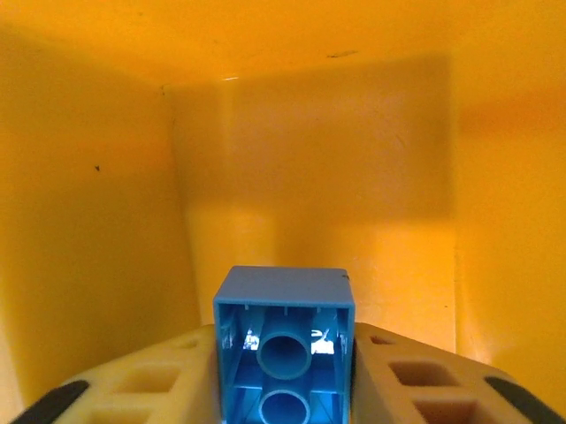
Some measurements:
If the robot was trying to centre the orange-yellow plastic bin at (186,140), did its aim overshoot to the right?
yes
If this photo were rotated 360 degrees, which side would the orange-yellow plastic bin at (186,140) be on, right or left?
left
